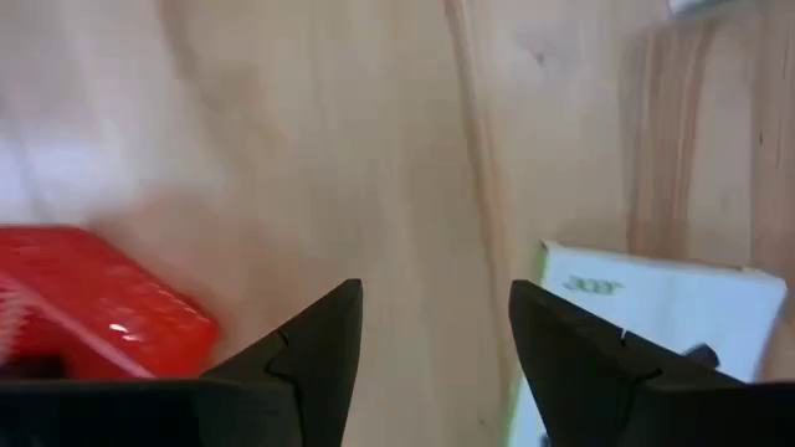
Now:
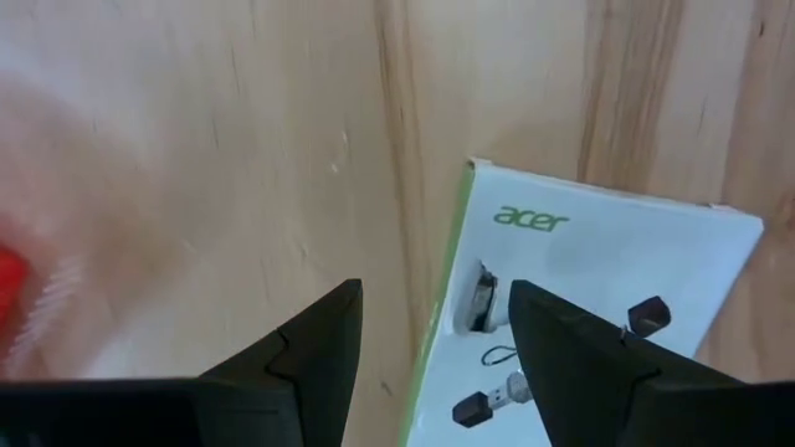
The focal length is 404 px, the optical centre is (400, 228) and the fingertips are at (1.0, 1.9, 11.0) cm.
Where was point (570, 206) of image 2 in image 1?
[624, 275]
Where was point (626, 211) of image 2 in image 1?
[670, 278]
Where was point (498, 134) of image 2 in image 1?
[564, 224]
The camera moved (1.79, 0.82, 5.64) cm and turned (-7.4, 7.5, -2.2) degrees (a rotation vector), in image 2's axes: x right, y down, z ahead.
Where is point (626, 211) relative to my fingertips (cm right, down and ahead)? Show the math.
In image 1: (670, 278)
Lens distortion: small
Without the rotation = (670, 278) rotated by (7.4, -7.5, 2.2) degrees = (596, 232)
Shift in x = 596 - 626 = -30 px
Pixels from centre = 596 - 400 = 196 px
Depth = (focal length * move right - pixels from centre * move ahead) / shift = (404 * 1.79 - 196 * 5.64) / (-30) = (723.16 - 1105.44) / (-30) = -382.28 / (-30) = 12.7 cm
Right of the camera = (x - centre x) * depth / focal length = (626 - 400) * 12.7 / 404 = 7.1 cm
Down from the camera = (y - centre y) * depth / focal length = (211 - 228) * 12.7 / 404 = -0.5 cm
Offset = (right, down, depth) - fingertips = (7.1, -0.5, 12.7) - (1.0, 1.9, 11.0) = (6.1, -2.4, 1.7) cm
Between the fingers? no
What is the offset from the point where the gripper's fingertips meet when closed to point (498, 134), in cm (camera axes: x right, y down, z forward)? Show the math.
In image 1: (564, 224)
Lens distortion: small
Without the rotation = (564, 224) rotated by (7.4, -7.5, 2.2) degrees = (507, 178)
Shift in y = 178 - 134 = 44 px
Pixels from centre = 178 - 228 = -50 px
Depth = (focal length * move down - pixels from centre * move ahead) / shift = (404 * 0.82 - (-50) * 5.64) / 44 = (331.28 - (-282)) / 44 = 613.28 / 44 = 13.9 cm
Right of the camera = (x - centre x) * depth / focal length = (498 - 400) * 13.9 / 404 = 3.4 cm
Down from the camera = (y - centre y) * depth / focal length = (134 - 228) * 13.9 / 404 = -3.2 cm
Offset = (right, down, depth) - fingertips = (3.4, -3.2, 13.9) - (1.0, 1.9, 11.0) = (2.4, -5.1, 2.9) cm
Between the fingers? no
